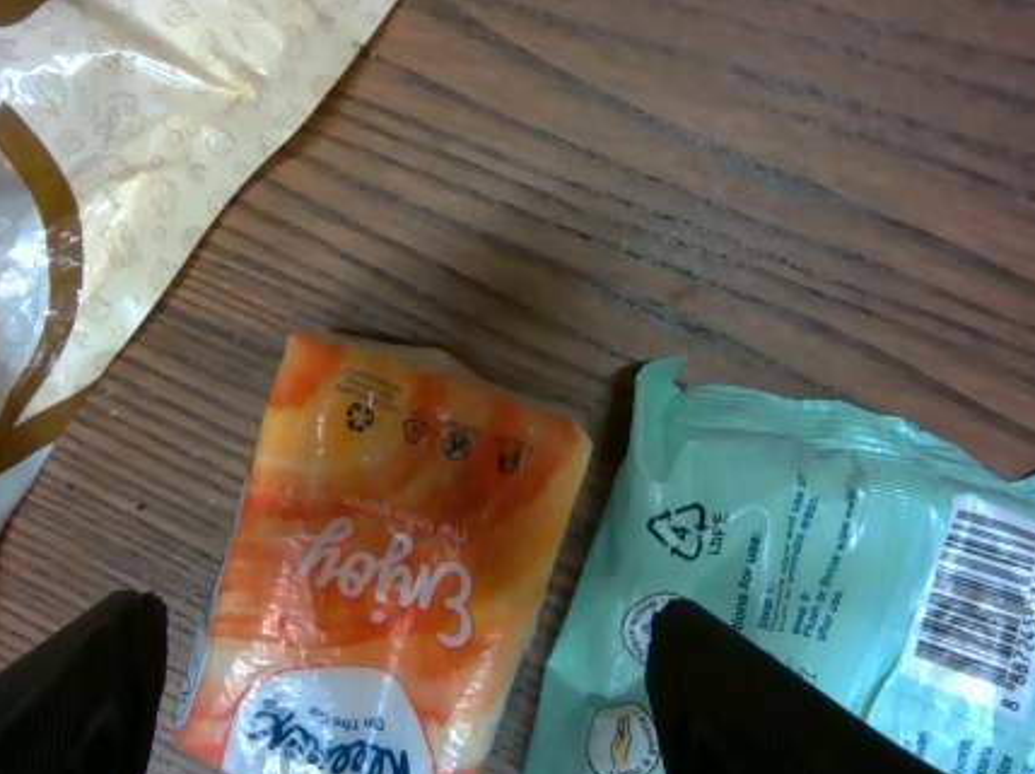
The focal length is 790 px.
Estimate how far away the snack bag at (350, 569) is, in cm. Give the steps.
Physical size ≈ 5.0 cm
Edge pixels: (235, 533), (531, 628)
Size in the image = √((531 − 235)² + (628 − 533)²) = 311 px
Depth = focal length × physical size ÷ size in the image = 790 × 5.0 ÷ 311 = 12.7 cm
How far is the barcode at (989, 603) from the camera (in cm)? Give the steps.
Physical size ≈ 2.5 cm
Edge pixels: (969, 676), (1014, 516)
Size in the image = √((1014 − 969)² + (676 − 516)²) = 166 px
Depth = focal length × physical size ÷ size in the image = 790 × 2.5 ÷ 166 = 11.9 cm
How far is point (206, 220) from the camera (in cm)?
14.7
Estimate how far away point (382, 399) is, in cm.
12.4
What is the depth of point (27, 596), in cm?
16.0
